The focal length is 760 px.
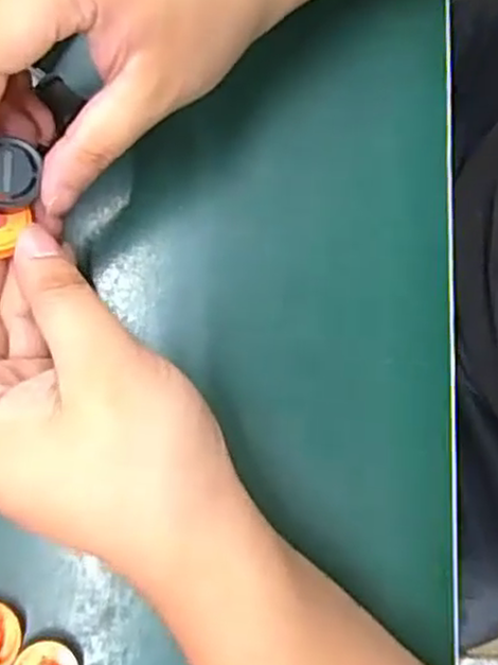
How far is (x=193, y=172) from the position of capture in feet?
1.10

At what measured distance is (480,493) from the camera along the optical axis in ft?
1.57

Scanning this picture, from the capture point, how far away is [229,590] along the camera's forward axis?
233 mm

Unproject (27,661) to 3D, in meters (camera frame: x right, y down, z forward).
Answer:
(-0.087, 0.124, 0.308)

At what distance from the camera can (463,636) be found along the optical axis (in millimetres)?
512

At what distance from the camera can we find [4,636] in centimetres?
31.0

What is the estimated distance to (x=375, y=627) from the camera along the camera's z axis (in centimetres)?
28.9

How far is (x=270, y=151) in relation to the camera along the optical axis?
1.125 feet

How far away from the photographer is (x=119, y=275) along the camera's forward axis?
32.9 cm

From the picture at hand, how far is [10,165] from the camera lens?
244 mm
